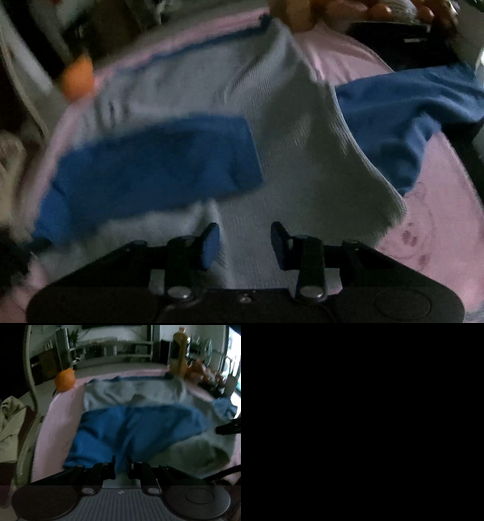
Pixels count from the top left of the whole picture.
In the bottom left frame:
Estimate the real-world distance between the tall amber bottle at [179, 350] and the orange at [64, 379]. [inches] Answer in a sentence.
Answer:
A straight line from the tall amber bottle at [179, 350] to the orange at [64, 379] would be 19.8 inches long.
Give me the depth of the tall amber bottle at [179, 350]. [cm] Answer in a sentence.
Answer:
The estimated depth of the tall amber bottle at [179, 350] from the camera is 35.0 centimeters.
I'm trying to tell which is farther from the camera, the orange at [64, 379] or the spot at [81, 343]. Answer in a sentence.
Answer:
Depth comparison of the orange at [64, 379] and the spot at [81, 343]: the farther is the spot at [81, 343].
